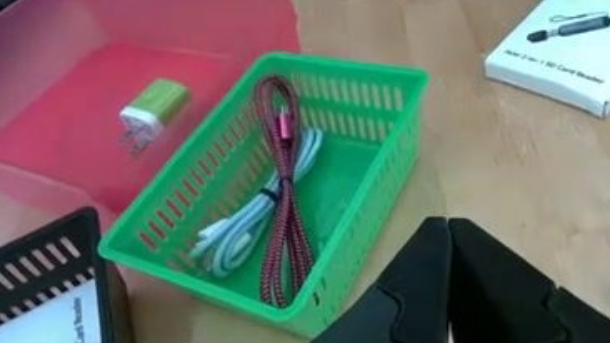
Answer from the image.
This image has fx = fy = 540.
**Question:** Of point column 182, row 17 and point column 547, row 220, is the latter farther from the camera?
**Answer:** No

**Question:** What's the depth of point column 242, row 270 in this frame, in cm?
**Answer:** 30.6cm

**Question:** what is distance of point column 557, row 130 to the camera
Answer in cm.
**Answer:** 30.1cm

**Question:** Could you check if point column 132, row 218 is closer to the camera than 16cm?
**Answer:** No

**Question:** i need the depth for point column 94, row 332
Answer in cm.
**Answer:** 29.4cm

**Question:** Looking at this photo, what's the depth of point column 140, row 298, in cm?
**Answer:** 31.9cm

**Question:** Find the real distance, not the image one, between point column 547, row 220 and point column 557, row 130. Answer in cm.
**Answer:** 6.7cm

